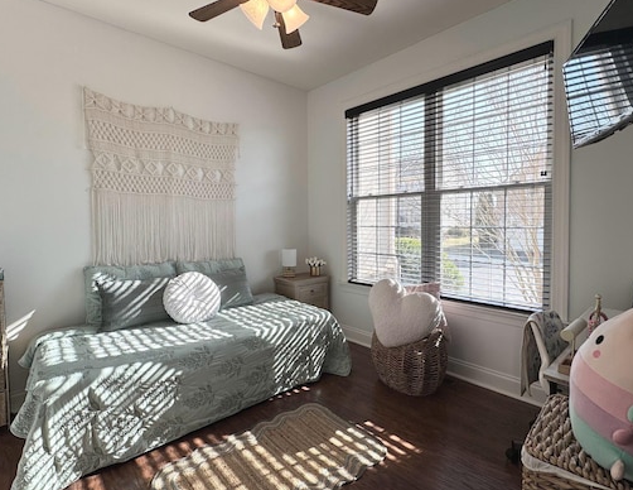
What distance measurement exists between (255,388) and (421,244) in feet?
6.02

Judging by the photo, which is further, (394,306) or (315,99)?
(315,99)

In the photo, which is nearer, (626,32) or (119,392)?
(626,32)

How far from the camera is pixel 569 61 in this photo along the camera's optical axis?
4.69 ft

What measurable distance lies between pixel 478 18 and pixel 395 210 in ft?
5.40

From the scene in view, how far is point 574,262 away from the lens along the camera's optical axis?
2243 mm

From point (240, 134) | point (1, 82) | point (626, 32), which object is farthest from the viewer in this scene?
point (240, 134)

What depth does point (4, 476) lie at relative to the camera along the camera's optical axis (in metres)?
1.70

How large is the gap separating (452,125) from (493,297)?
142cm

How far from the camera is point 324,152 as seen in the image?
12.7 ft

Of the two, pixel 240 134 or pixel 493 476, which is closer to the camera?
pixel 493 476

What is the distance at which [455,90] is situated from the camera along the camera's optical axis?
107 inches

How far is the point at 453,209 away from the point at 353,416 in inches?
69.8

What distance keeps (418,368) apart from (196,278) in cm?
186

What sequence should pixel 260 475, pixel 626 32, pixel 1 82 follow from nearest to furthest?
1. pixel 626 32
2. pixel 260 475
3. pixel 1 82

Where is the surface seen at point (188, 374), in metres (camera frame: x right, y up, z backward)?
(-0.78, -0.78, -2.02)

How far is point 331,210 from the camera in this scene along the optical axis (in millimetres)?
3823

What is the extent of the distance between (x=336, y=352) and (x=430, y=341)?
81cm

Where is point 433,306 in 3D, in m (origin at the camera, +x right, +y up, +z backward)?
(0.86, -0.45, -2.51)

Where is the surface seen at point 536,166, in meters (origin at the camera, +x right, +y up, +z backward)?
(1.54, 0.56, -2.35)

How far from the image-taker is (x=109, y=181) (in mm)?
2609

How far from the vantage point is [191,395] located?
2.05m

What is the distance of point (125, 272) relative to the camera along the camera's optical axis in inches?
104
